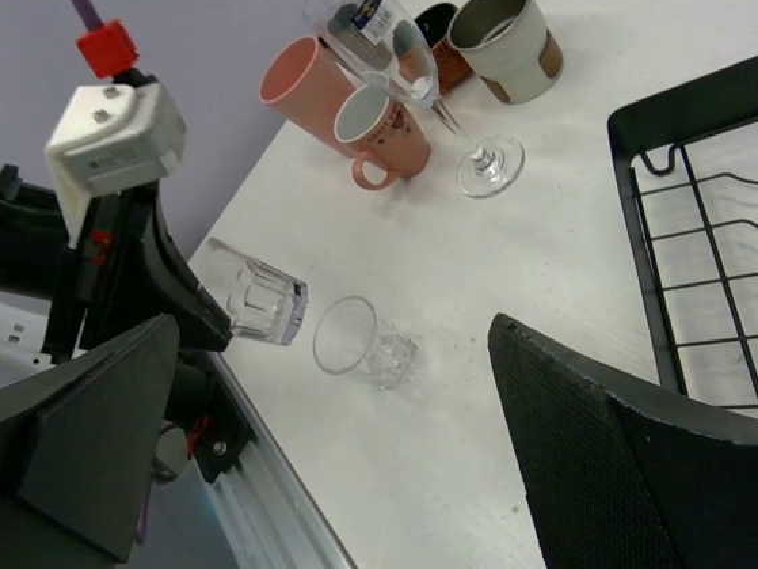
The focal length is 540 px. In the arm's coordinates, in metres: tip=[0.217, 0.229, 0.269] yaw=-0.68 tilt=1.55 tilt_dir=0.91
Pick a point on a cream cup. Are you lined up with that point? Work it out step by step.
Cream cup: pixel (507, 40)
Spot straight below the gripper: (627, 494)
Error right in the picture ≈ 0.039 m (measured parallel to the ground, though from here the point appears left of the landing spot)
Error up in the picture ≈ 0.324 m
Picture right, in the arm's axes = (cos(yaw), sin(yaw)) = (cos(-0.68), sin(-0.68)) = (0.778, -0.629)
Picture up, in the arm's axes = (-sin(yaw), cos(yaw)) = (0.629, 0.778)
Move = error right × picture right + error up × picture up = 0.039 × (0.778, -0.629) + 0.324 × (0.629, 0.778) = (0.234, 0.228) m
Goal = tip + move = (0.217, 0.229) + (0.234, 0.228) = (0.451, 0.457) m
Distance to move = √(0.234² + 0.228²) = 0.327 m
Lined up (within 0.02 m)? 0.327 ≥ 0.02, so no
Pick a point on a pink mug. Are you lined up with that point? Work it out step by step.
Pink mug: pixel (379, 135)
Spot straight below the gripper: (627, 494)
Error right in the picture ≈ -0.093 m
Error up in the picture ≈ 0.308 m
Picture right, in the arm's axes = (cos(yaw), sin(yaw)) = (cos(-0.68), sin(-0.68)) = (0.778, -0.629)
Picture up, in the arm's axes = (-sin(yaw), cos(yaw)) = (0.629, 0.778)
Move = error right × picture right + error up × picture up = -0.093 × (0.778, -0.629) + 0.308 × (0.629, 0.778) = (0.121, 0.298) m
Goal = tip + move = (0.217, 0.229) + (0.121, 0.298) = (0.338, 0.527) m
Distance to move = √(0.121² + 0.298²) = 0.322 m
Lined up (within 0.02 m)? 0.322 ≥ 0.02, so no
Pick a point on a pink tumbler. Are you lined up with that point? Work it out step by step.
Pink tumbler: pixel (304, 87)
Spot straight below the gripper: (627, 494)
Error right in the picture ≈ -0.150 m
Error up in the picture ≈ 0.386 m
Picture right, in the arm's axes = (cos(yaw), sin(yaw)) = (cos(-0.68), sin(-0.68)) = (0.778, -0.629)
Picture up, in the arm's axes = (-sin(yaw), cos(yaw)) = (0.629, 0.778)
Move = error right × picture right + error up × picture up = -0.150 × (0.778, -0.629) + 0.386 × (0.629, 0.778) = (0.126, 0.395) m
Goal = tip + move = (0.217, 0.229) + (0.126, 0.395) = (0.343, 0.624) m
Distance to move = √(0.126² + 0.395²) = 0.415 m
Lined up (within 0.02 m)? 0.415 ≥ 0.02, so no
